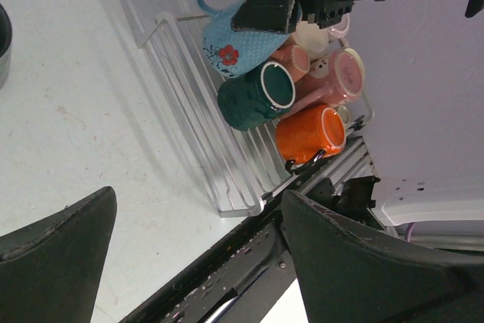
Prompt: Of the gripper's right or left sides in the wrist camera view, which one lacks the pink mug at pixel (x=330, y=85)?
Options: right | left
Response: left

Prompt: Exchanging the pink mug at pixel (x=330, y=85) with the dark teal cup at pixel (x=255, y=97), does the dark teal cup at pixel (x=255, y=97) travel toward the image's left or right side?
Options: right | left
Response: right

